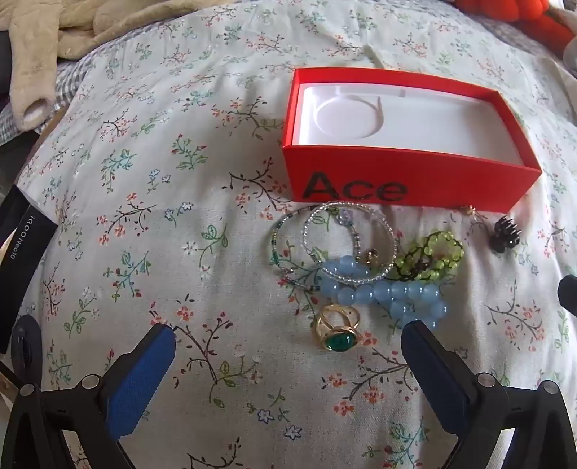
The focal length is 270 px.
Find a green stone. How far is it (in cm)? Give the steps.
Pixel: (343, 341)
Edge pixels: (328, 348), (355, 335)
Size in the image = √((355 - 328)² + (348 - 335)²) = 30 px
Physical size ≈ 1.6 cm
Distance = focal length × physical size / size in the image = 270 × 1.6 / 30 = 14.4 cm
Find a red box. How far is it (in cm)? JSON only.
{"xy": [357, 170], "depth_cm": 15.3}
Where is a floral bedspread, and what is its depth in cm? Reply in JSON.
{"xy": [161, 178], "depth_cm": 20.8}
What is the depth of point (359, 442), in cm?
11.6
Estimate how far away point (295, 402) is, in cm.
13.0
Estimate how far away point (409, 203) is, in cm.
17.8
